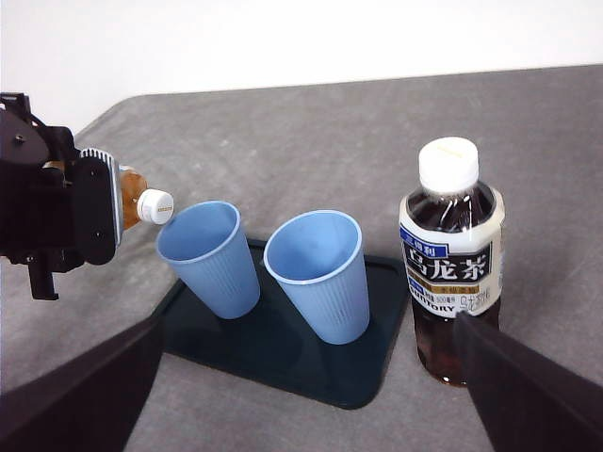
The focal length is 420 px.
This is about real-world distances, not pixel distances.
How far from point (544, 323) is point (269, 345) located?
23.8cm

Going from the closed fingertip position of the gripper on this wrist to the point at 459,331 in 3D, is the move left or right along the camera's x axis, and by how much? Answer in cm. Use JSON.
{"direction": "right", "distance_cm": 4.1}

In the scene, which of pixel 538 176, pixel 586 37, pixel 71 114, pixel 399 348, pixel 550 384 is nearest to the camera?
pixel 550 384

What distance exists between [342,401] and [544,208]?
0.928 feet

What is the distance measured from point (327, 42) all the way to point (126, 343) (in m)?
0.70

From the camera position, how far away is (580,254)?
1.273ft

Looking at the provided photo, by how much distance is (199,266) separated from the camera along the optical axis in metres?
0.37

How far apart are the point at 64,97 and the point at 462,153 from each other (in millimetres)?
1054

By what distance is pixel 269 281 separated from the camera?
0.46 meters

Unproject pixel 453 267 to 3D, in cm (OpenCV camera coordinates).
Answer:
(8.2, 2.5, 24.1)

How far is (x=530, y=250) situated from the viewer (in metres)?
0.41

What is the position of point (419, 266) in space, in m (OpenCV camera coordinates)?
(0.066, 0.025, 0.255)

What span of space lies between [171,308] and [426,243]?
324 mm

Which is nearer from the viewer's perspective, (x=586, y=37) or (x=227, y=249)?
(x=227, y=249)

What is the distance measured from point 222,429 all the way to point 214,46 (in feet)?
2.23

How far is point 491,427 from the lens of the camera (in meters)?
0.10

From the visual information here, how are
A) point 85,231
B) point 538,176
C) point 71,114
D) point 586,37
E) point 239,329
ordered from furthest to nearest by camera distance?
point 71,114 > point 586,37 > point 538,176 > point 239,329 > point 85,231

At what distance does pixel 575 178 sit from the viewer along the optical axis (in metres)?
0.45

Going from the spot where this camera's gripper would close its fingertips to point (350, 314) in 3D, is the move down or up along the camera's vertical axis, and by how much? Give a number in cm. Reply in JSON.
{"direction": "down", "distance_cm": 4.6}

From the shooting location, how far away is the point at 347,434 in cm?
32.9

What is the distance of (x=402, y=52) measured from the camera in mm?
683

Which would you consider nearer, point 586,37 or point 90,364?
point 90,364

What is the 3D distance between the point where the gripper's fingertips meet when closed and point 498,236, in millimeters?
156

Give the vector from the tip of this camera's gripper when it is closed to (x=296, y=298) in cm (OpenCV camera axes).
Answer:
(-1.1, 3.0, 21.6)

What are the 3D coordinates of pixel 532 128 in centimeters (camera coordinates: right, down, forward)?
(27.9, -12.0, 53.2)

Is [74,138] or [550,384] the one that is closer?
[550,384]

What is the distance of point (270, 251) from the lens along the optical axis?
13.76 inches
